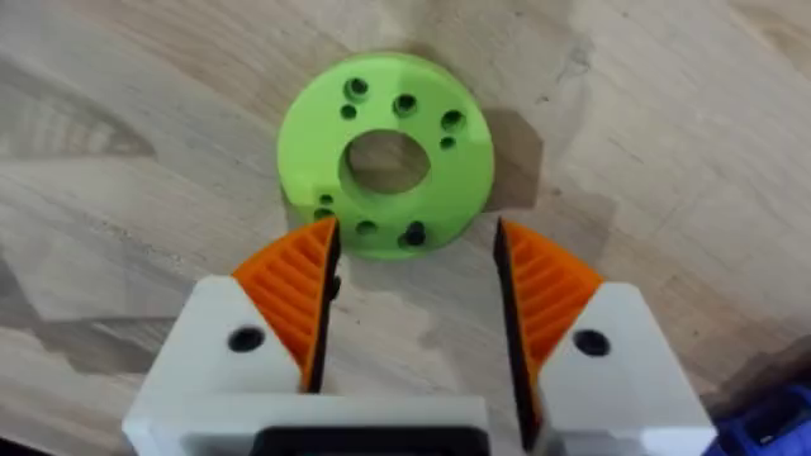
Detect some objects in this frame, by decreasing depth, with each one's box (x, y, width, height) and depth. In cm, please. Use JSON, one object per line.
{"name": "black screw", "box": [402, 222, 24, 25], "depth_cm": 20.5}
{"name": "green plastic ring", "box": [278, 53, 216, 205], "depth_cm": 17.6}

